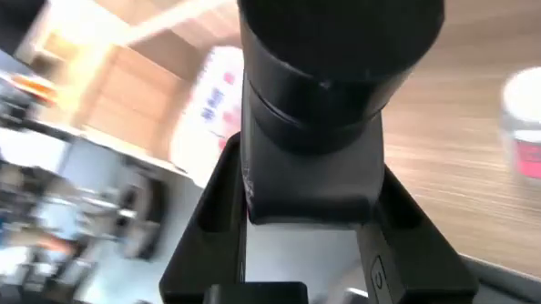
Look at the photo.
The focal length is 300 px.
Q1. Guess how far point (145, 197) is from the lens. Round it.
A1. Roughly 207cm.

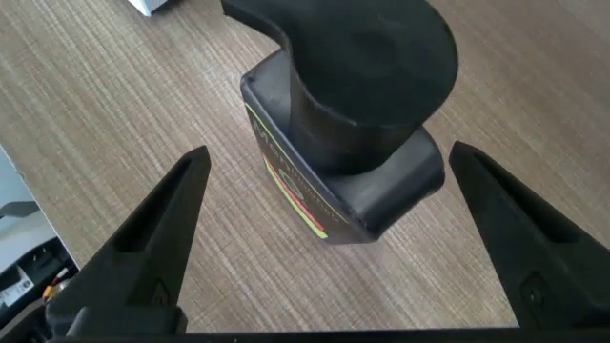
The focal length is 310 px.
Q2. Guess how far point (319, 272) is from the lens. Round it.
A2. Roughly 18cm.

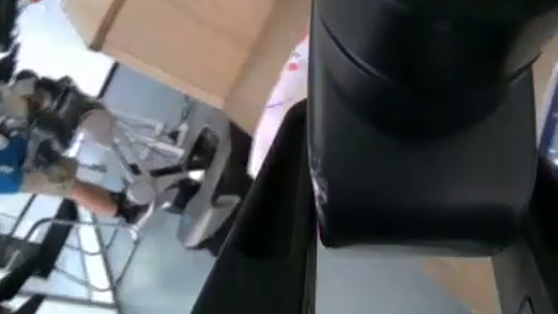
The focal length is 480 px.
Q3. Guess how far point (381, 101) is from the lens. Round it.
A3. Roughly 7cm.

